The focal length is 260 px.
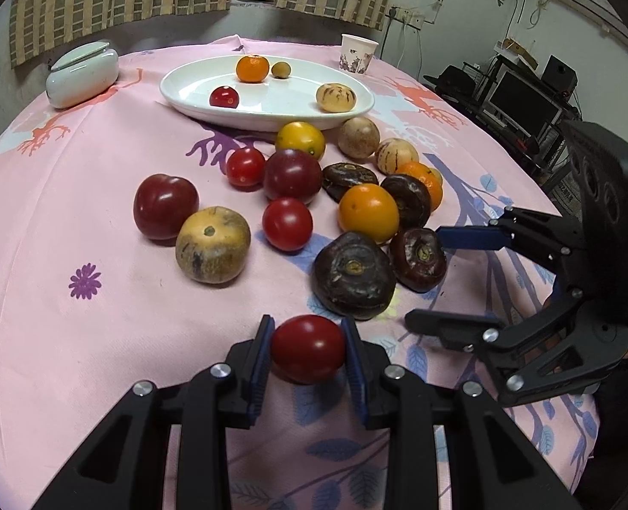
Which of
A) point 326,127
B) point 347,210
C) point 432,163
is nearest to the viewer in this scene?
point 347,210

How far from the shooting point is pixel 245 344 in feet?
0.317

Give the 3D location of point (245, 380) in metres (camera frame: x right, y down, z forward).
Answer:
(-0.022, 0.040, 0.075)

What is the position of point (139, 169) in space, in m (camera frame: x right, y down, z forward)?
(-0.140, -0.069, 0.169)

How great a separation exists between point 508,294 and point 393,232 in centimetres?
12.8

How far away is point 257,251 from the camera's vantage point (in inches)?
5.97

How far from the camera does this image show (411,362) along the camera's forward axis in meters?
0.129

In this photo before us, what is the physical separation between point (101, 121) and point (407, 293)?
35.4cm

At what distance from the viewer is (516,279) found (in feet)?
0.630

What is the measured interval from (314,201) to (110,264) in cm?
14.4

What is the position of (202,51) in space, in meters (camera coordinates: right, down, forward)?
(-0.225, -0.420, 0.382)

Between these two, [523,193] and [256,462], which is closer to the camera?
[256,462]

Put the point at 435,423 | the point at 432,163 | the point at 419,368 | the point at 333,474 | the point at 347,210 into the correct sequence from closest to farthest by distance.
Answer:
1. the point at 435,423
2. the point at 333,474
3. the point at 419,368
4. the point at 347,210
5. the point at 432,163

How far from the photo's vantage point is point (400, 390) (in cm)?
6.9

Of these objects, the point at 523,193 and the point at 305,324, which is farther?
the point at 523,193

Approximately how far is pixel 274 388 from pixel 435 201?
173 mm

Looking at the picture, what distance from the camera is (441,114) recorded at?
0.377 m

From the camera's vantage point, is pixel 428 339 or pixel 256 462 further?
pixel 428 339

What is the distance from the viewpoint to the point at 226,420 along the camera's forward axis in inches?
2.55

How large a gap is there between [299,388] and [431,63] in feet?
5.314

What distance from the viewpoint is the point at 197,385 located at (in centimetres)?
6.8

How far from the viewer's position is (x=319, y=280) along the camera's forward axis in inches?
5.22

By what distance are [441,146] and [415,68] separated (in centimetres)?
121.1
